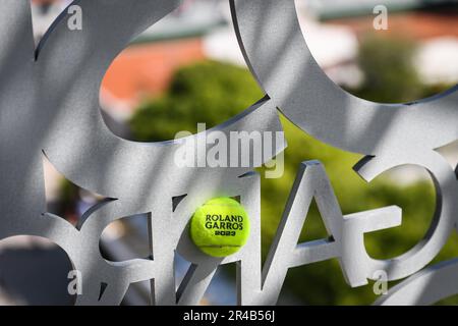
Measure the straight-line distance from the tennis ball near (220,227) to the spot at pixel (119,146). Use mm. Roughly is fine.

Approximately 147 millimeters.

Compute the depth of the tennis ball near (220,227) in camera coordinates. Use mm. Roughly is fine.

Approximately 1086 millimeters.

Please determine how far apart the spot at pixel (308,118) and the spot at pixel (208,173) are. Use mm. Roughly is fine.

Approximately 133 millimeters.

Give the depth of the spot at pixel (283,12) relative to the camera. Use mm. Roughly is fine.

Approximately 1078 millimeters.

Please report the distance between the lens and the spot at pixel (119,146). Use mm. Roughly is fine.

Approximately 1047 millimeters.

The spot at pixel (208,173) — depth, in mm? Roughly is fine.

Approximately 1090 millimeters.

